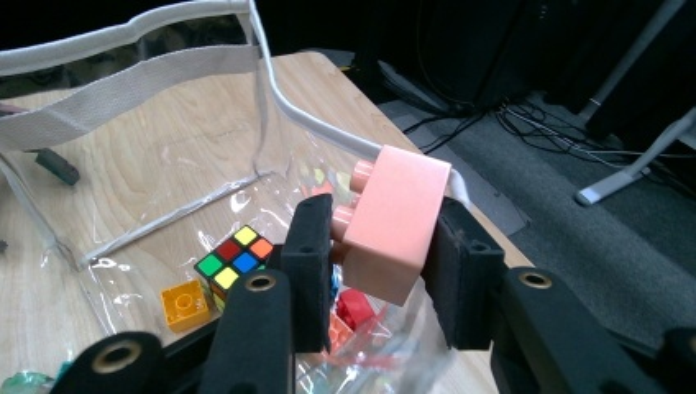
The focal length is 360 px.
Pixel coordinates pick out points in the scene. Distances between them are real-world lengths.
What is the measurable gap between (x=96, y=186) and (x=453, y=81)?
4.994ft

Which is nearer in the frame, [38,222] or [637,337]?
[38,222]

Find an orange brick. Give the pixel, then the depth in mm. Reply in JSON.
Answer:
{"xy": [187, 302], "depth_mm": 300}

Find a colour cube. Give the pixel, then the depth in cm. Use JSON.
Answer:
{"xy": [233, 260], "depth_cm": 28.5}

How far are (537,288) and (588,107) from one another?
228.0 centimetres

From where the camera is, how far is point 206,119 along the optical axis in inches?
18.51

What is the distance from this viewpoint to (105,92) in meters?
0.234

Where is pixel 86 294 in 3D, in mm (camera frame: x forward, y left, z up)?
(305, 225, -84)

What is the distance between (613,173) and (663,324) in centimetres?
73.8

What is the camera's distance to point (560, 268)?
1237 millimetres

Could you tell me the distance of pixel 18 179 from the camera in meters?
0.224

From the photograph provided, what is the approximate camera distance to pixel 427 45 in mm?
1576

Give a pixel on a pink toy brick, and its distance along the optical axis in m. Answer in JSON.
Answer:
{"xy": [394, 222], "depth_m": 0.092}

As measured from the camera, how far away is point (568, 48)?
177.3cm

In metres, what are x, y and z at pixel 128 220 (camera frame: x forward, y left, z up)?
(0.359, 0.221, -0.024)

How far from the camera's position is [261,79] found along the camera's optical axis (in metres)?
0.309

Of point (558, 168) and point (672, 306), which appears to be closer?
point (672, 306)

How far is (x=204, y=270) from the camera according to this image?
10.87 inches

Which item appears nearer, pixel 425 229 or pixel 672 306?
pixel 425 229

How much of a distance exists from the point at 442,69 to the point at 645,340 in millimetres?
1245
